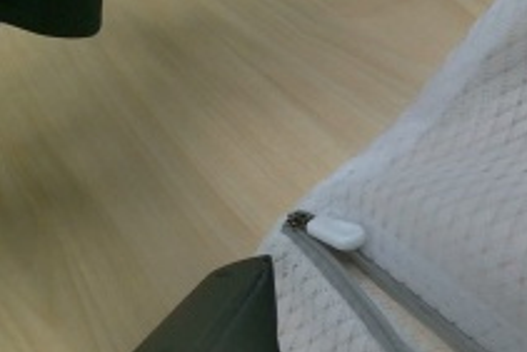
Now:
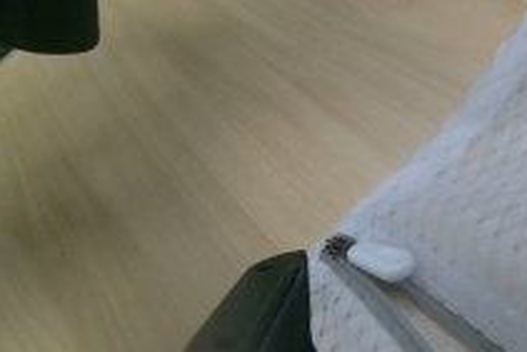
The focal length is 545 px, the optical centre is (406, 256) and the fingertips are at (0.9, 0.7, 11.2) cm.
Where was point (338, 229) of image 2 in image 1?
[299, 206]
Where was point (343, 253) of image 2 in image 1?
[302, 226]
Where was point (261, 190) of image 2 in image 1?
[230, 172]
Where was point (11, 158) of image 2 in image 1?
out of view
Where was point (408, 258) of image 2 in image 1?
[360, 231]
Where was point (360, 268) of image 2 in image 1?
[317, 238]
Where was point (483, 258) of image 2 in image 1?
[426, 234]
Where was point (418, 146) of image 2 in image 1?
[374, 136]
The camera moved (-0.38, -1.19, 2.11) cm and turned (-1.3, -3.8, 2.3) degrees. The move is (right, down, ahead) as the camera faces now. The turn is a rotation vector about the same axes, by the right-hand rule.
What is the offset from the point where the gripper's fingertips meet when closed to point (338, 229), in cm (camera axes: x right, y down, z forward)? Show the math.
In image 1: (299, 206)
Lens distortion: small
Without the rotation = (299, 206) rotated by (1.3, 3.8, -2.3) degrees = (334, 198)
Disparity in y = 198 - 229 = -31 px
Pixels from centre = 198 - 256 = -58 px
Depth = (focal length × move down - pixels from centre × move ahead) / disparity = (545 × (-1.19) - (-58) × 2.11) / (-31) = (-648.55 - (-122.38)) / (-31) = -526.17 / (-31) = 17.0 cm
Right of the camera = (x - centre x) × depth / focal length = (338 - 406) × 17.0 / 545 = -2.1 cm
Down from the camera = (y - centre y) × depth / focal length = (229 - 256) × 17.0 / 545 = -0.8 cm
From the fingertips = (right, down, depth) - fingertips = (-2.1, -0.8, 17.0) - (0.9, 0.7, 11.2) = (-3.0, -1.5, 5.8) cm
Between the fingers? no
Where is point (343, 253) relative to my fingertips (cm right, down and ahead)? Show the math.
In image 1: (302, 226)
Lens distortion: small
Without the rotation = (302, 226) rotated by (1.3, 3.8, -2.3) degrees = (338, 217)
Disparity in y = 217 - 253 = -36 px
Pixels from centre = 217 - 256 = -39 px
Depth = (focal length × move down - pixels from centre × move ahead) / disparity = (545 × (-1.19) - (-39) × 2.11) / (-36) = (-648.55 - (-82.29)) / (-36) = -566.26 / (-36) = 15.7 cm
Right of the camera = (x - centre x) × depth / focal length = (343 - 406) × 15.7 / 545 = -1.8 cm
Down from the camera = (y - centre y) × depth / focal length = (253 - 256) × 15.7 / 545 = -0.1 cm
From the fingertips = (right, down, depth) - fingertips = (-1.8, -0.1, 15.7) - (0.9, 0.7, 11.2) = (-2.7, -0.8, 4.5) cm
Between the fingers? no
